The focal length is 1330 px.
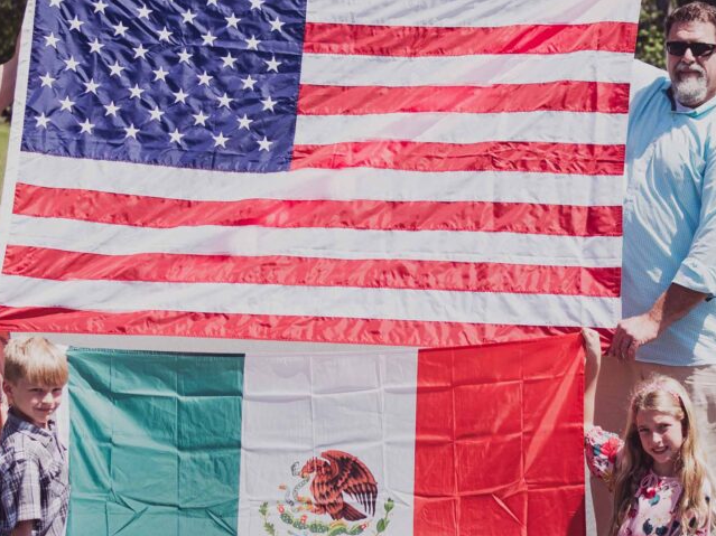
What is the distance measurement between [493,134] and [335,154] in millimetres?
614

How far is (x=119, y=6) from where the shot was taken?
5.21 metres

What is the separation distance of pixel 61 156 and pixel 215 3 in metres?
0.86

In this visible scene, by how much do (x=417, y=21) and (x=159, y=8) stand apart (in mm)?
1014

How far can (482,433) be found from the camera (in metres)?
4.80

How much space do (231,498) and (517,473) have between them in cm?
103

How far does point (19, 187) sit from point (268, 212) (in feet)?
3.10

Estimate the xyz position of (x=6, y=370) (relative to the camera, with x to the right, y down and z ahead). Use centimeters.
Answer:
(-118, 34, 441)

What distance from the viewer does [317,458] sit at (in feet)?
15.6

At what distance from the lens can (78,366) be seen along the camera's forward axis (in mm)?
4713

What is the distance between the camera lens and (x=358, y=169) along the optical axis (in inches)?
203

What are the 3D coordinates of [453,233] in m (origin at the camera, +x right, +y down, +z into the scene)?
(0.36, -0.13, 5.09)

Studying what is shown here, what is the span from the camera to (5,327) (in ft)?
15.8

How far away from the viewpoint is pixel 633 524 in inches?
180

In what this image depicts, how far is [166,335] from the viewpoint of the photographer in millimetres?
4945

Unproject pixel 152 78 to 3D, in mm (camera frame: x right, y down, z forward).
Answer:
(-798, -736, 5193)

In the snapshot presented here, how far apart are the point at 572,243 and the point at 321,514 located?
138cm

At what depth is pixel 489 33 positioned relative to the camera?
5.29 m
